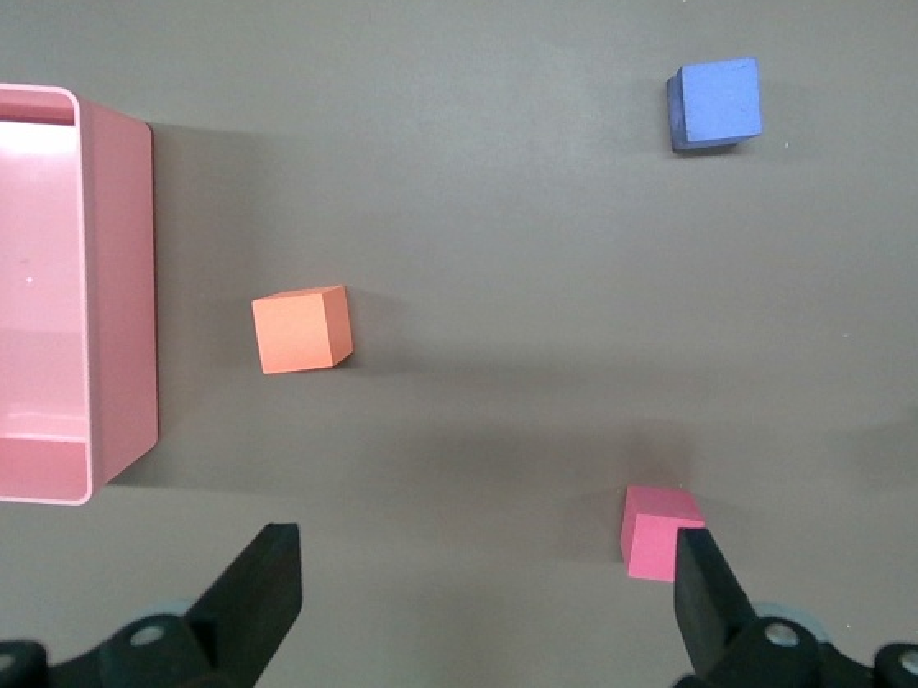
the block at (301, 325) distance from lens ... 52.1 centimeters
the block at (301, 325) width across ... 7.7 centimeters
